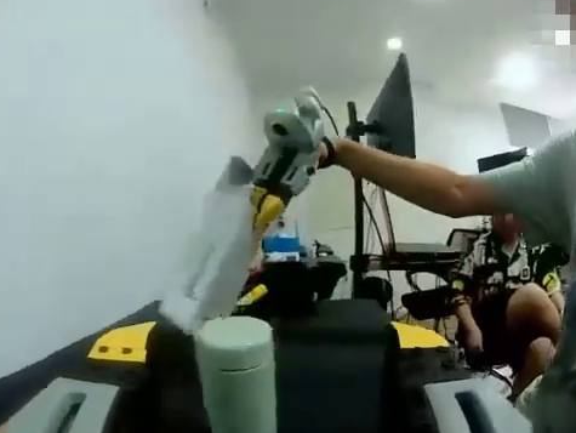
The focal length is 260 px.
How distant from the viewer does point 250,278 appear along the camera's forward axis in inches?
26.87

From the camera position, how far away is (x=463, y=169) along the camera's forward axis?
2445 millimetres

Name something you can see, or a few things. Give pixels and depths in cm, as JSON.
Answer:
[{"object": "pale green cup", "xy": [239, 388], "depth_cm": 14.8}]

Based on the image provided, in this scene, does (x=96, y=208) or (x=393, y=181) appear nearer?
(x=393, y=181)

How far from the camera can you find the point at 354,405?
26.3 centimetres

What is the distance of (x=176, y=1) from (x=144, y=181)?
2.892 ft

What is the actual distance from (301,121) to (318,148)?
0.189 ft

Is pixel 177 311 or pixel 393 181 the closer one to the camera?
pixel 177 311

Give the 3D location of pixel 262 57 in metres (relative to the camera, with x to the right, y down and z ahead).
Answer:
(-0.209, -1.474, 2.043)

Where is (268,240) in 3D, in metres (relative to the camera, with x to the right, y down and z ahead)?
(-0.124, 0.156, 1.643)

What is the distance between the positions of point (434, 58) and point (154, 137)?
271.8 cm

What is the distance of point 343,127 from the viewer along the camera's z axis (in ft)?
8.080

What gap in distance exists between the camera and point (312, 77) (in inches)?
94.48

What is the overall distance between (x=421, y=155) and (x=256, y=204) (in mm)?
2698

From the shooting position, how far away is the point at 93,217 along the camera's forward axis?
18.67 inches

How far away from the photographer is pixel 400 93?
0.691 metres

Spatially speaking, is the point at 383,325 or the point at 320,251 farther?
the point at 320,251

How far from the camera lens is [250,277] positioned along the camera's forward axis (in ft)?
2.251
